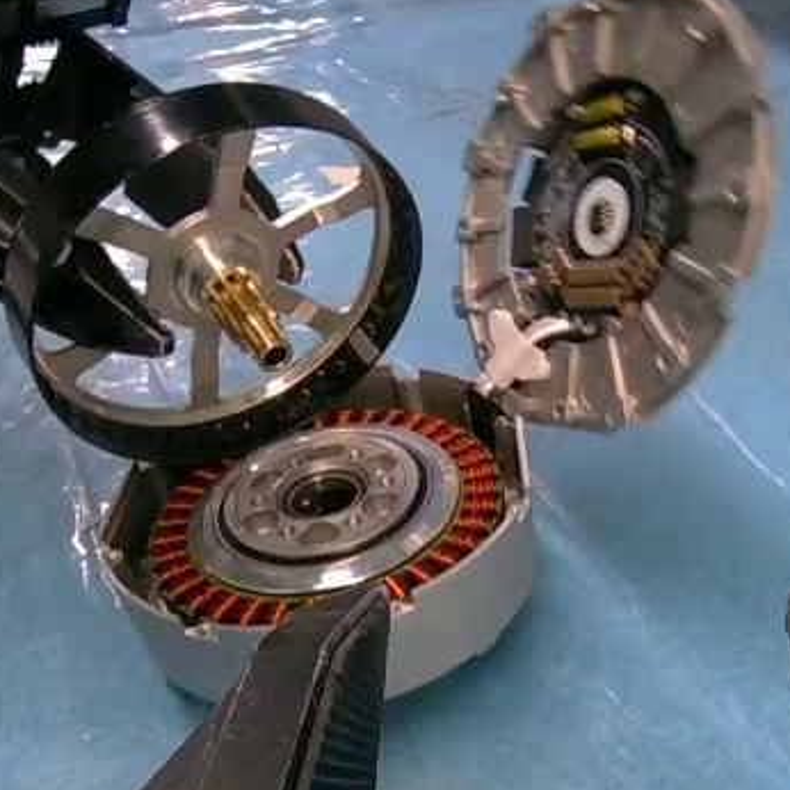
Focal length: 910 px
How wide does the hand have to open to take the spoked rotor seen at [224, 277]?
It's about 8.0cm across.

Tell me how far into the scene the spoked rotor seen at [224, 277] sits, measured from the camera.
It's about 17.0cm away.

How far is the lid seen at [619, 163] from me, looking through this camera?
Roughly 19.0cm.

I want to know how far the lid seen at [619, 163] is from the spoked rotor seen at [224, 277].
My estimate is 8.5cm.

